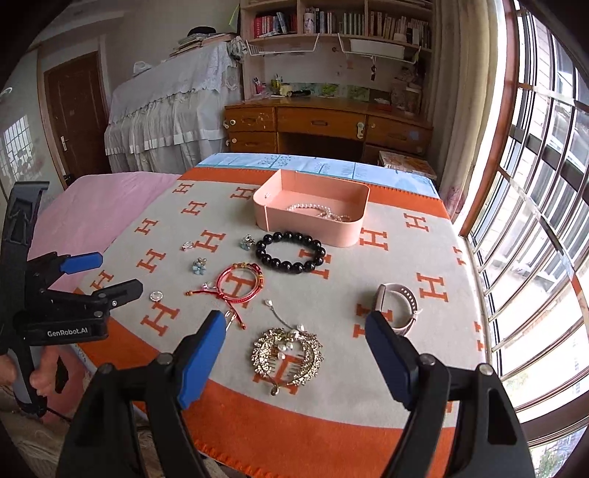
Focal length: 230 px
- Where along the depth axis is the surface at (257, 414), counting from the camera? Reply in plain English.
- The depth is 172mm.
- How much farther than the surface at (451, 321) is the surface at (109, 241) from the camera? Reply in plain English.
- The surface at (109, 241) sits 319mm further back.
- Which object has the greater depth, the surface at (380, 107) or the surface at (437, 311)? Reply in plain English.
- Farther: the surface at (380, 107)
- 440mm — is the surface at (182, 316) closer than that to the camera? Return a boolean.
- True
